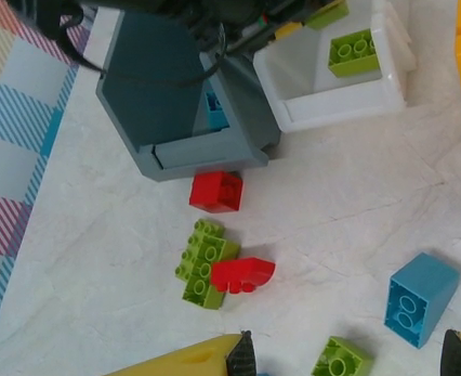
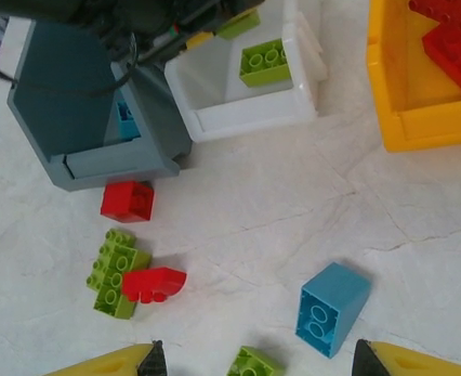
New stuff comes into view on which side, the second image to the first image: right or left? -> Left.
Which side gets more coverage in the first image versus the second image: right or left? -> Left.
